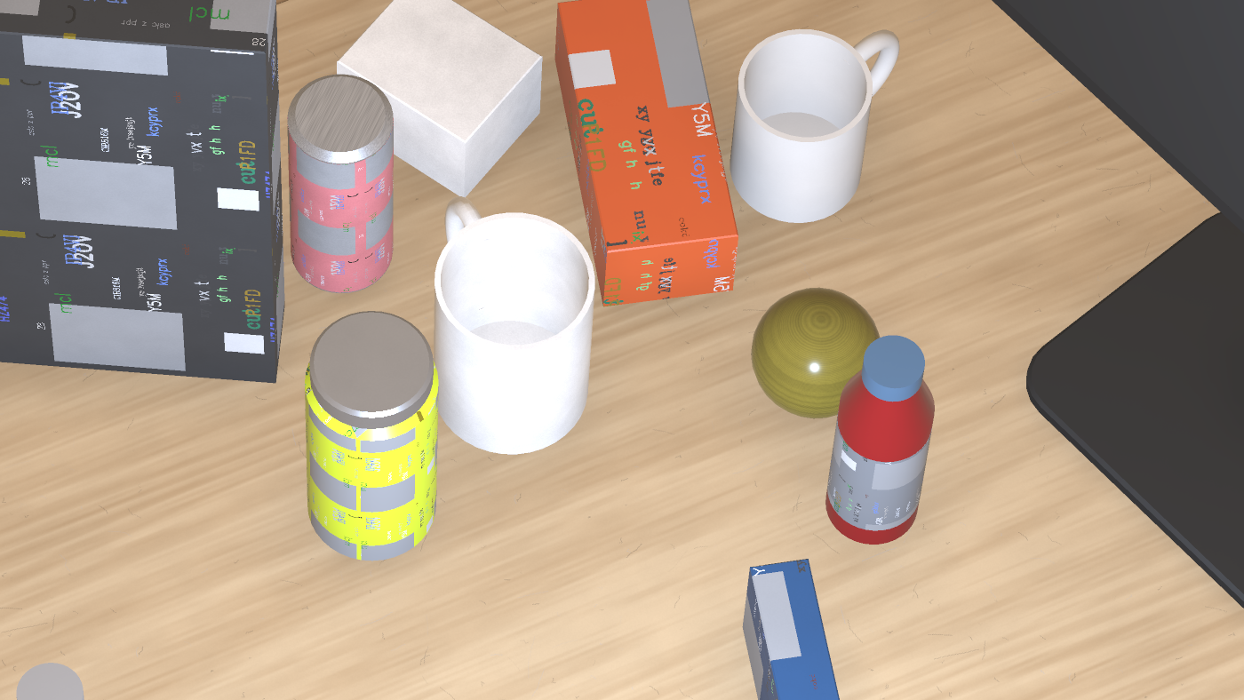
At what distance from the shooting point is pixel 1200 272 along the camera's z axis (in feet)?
9.51

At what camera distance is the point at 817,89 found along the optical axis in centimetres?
292.4

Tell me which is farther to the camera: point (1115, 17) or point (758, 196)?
point (758, 196)

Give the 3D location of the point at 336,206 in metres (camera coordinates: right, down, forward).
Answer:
(-0.144, -0.072, 2.805)

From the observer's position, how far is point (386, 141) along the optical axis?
2779 mm

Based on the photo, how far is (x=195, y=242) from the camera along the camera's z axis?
8.986 feet

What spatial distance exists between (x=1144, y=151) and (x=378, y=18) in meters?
0.41

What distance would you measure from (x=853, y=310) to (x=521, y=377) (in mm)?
177

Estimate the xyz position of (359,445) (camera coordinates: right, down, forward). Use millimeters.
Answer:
(-127, 46, 2697)

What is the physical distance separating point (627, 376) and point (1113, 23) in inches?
12.75

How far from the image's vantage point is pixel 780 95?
115.33 inches

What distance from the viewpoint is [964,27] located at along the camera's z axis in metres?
2.98

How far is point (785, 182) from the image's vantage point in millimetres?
2883

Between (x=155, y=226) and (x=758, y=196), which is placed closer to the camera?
(x=155, y=226)

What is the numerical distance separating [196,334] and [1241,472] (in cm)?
53.6

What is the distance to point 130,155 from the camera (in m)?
2.67
